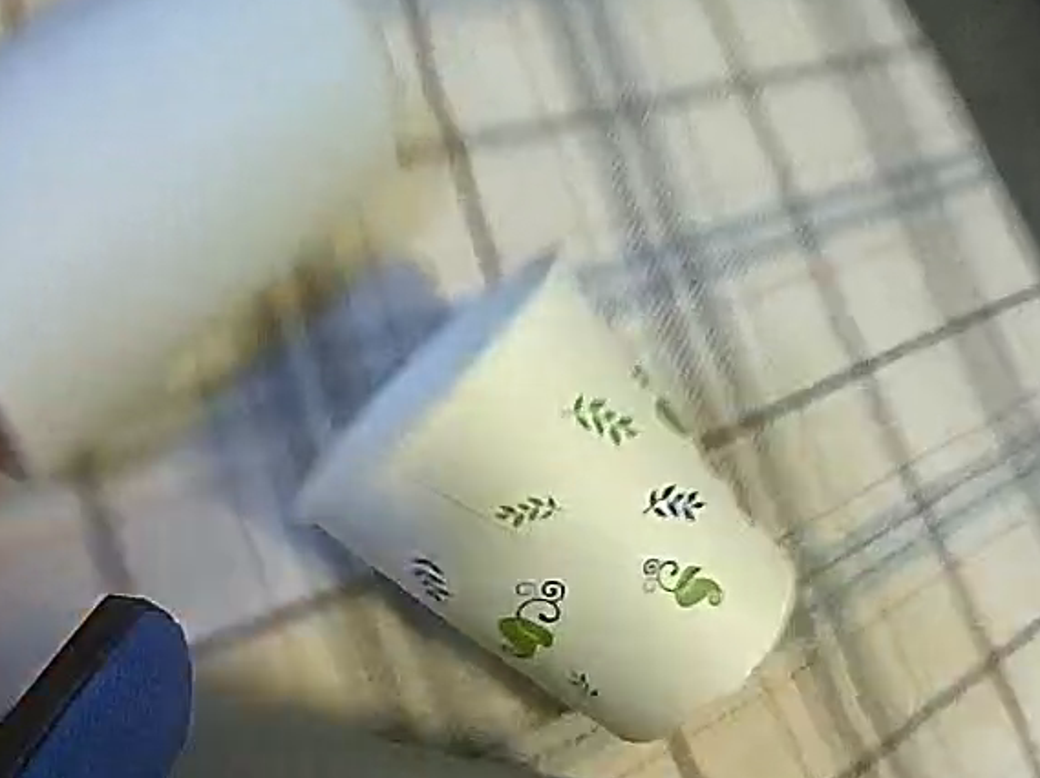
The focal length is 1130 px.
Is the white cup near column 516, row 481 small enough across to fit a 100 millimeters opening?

Yes

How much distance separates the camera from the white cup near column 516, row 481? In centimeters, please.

About 18.9 centimeters

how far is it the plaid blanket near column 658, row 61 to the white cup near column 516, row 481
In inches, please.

About 6.8 inches

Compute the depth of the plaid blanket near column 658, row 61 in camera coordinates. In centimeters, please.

About 32.7 centimeters

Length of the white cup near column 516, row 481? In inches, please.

About 3.7 inches

